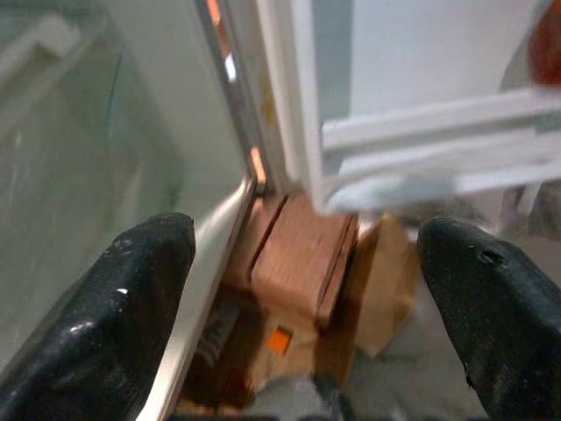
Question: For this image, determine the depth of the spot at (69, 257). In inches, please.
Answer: 12.9 inches

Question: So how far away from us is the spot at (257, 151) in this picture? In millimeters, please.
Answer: 427 millimeters

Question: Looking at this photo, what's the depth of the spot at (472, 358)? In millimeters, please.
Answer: 78 millimeters

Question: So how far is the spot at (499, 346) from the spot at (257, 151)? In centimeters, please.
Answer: 37.9 centimeters

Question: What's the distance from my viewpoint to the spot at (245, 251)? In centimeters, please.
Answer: 48.9 centimeters

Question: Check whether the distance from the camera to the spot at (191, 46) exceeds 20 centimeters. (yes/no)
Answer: yes

